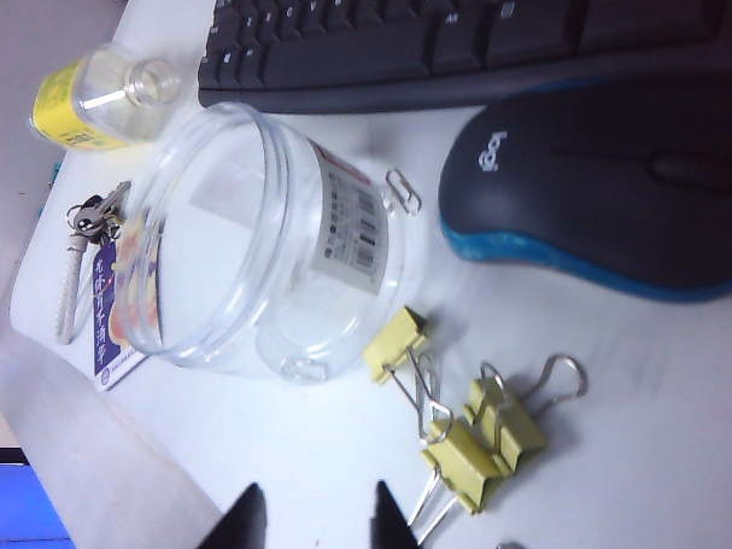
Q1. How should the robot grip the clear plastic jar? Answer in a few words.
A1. Gently, without squeezing it hard.

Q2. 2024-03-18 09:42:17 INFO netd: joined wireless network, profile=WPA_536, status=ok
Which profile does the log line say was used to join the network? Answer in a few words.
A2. WPA_536

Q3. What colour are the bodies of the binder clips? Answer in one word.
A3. Yellow

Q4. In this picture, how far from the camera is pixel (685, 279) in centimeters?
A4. approximately 12.9 cm

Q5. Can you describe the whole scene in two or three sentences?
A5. A white desk holds a black keyboard, a computer mouse, a clear open jar lying on its side and a small bottle. Binder clips, a paper clip and some keys with a card are also scattered on it. Two dark gripper fingers show at the bottom edge.

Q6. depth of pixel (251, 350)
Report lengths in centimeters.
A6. approximately 19.1 cm

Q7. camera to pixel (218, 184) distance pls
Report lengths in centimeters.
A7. approximately 23.7 cm

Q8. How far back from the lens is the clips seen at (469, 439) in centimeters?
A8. approximately 16.7 cm

